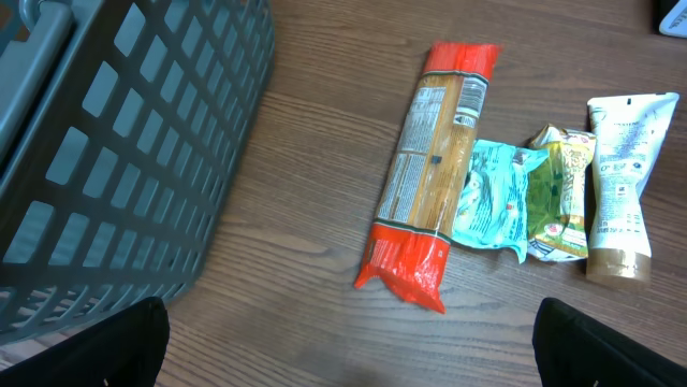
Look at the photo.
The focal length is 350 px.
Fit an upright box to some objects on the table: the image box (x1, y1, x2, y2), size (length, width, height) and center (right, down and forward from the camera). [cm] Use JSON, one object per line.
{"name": "spaghetti pasta package", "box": [354, 42, 500, 313], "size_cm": [28.2, 7.9, 4.8], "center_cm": [9.2, -3.1, 36.9]}
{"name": "green yellow snack packet", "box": [527, 124, 596, 261], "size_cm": [13.1, 5.4, 5.5], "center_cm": [20.9, 0.3, 34.7]}
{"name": "blue snack packet", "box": [452, 140, 549, 263], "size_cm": [11.4, 6.7, 4.6], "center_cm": [15.5, 0.4, 35.5]}
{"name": "white cosmetic tube", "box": [586, 92, 679, 288], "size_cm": [21.0, 6.3, 5.1], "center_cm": [27.9, -1.1, 34.9]}

